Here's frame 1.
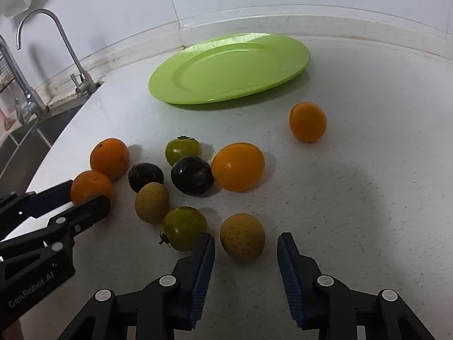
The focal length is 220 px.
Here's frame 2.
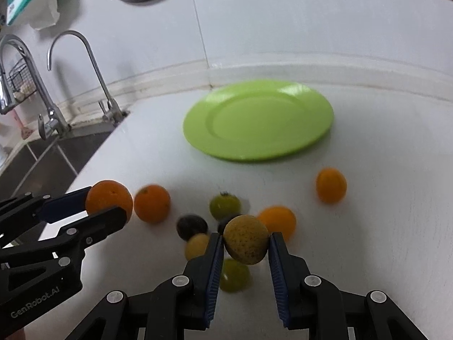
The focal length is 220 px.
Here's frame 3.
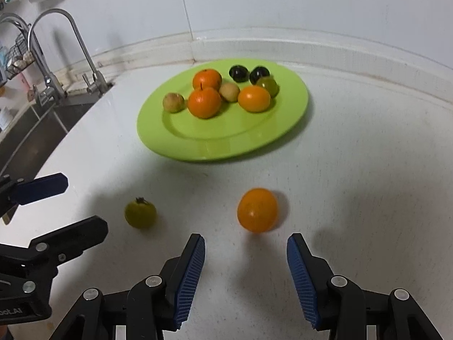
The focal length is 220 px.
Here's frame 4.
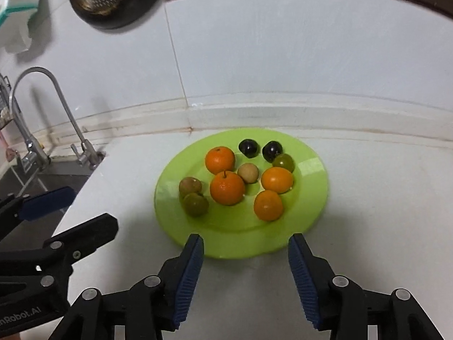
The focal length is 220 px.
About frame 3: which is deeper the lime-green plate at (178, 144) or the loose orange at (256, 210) The lime-green plate is the more distant one.
